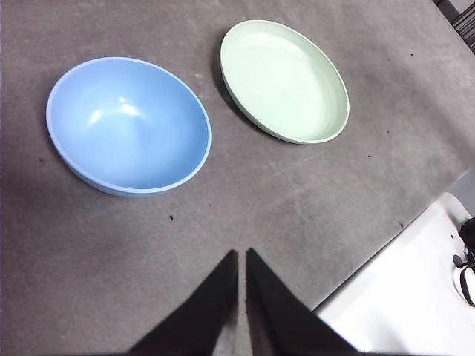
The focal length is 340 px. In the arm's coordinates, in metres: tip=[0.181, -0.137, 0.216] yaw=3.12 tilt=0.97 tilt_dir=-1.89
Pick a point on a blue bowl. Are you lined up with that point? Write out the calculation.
Blue bowl: pixel (129, 127)
Going straight down, the gripper lands at: (152, 330)
Offset right in the picture ≈ -0.051 m
Offset up in the picture ≈ 0.183 m
Picture right, in the arm's axes = (cos(yaw), sin(yaw)) = (cos(3.12), sin(3.12)) = (-1.000, 0.022)
Picture up, in the arm's axes = (-sin(yaw), cos(yaw)) = (-0.022, -1.000)
Move = offset right · picture right + offset up · picture up = -0.051 · (-1.000, 0.022) + 0.183 · (-0.022, -1.000) = (0.047, -0.184) m
New position = tip + move = (0.181, -0.137) + (0.047, -0.184) = (0.228, -0.321) m
Distance to move = √(0.047² + (-0.184)²) = 0.190 m
Lined up (within 0.02 m)? 0.190 ≥ 0.02, so no
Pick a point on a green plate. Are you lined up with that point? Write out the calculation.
Green plate: pixel (280, 79)
Going straight down, the gripper lands at: (152, 330)
Offset right in the picture ≈ 0.134 m
Offset up in the picture ≈ 0.334 m
Picture right, in the arm's axes = (cos(yaw), sin(yaw)) = (cos(3.12), sin(3.12)) = (-1.000, 0.022)
Picture up, in the arm's axes = (-sin(yaw), cos(yaw)) = (-0.022, -1.000)
Move = offset right · picture right + offset up · picture up = 0.134 · (-1.000, 0.022) + 0.334 · (-0.022, -1.000) = (-0.141, -0.331) m
New position = tip + move = (0.181, -0.137) + (-0.141, -0.331) = (0.040, -0.468) m
Distance to move = √((-0.141)² + (-0.331)²) = 0.360 m
Lined up (within 0.02 m)? 0.360 ≥ 0.02, so no
